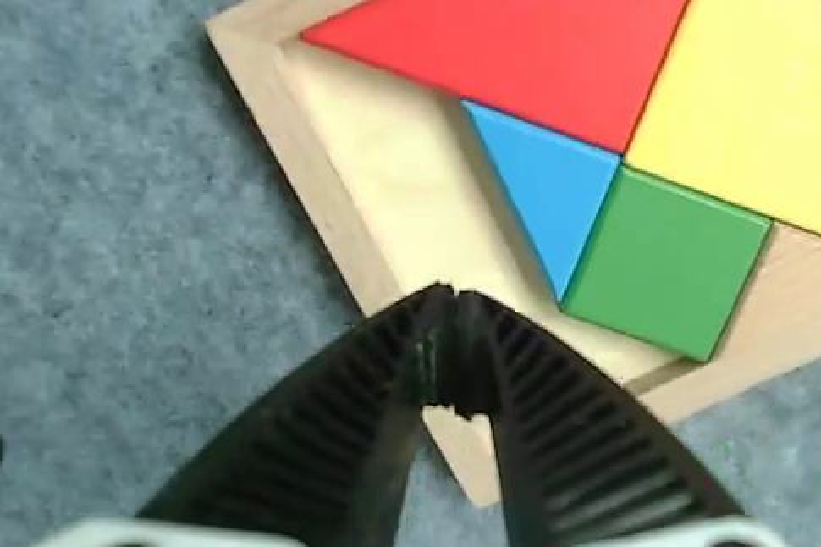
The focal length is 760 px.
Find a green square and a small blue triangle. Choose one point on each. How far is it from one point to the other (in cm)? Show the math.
Green square: pixel (666, 259), depth ~ 16.0 cm
Small blue triangle: pixel (552, 180), depth ~ 15.5 cm
Difference across the image ~ 2.9 cm
Depth difference = 16.0 - 15.5 = 0.5 cm
Straight-line distance = sqrt(difference across the image**2 + depth difference**2) = sqrt(2.9**2 + 0.5**2) = 2.9 cm
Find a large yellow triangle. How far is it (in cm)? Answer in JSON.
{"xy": [765, 104], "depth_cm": 15.4}
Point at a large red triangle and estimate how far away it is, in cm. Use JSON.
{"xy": [556, 11], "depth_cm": 14.7}
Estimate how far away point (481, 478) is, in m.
0.17
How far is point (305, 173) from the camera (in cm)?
15.1
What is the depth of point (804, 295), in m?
0.17
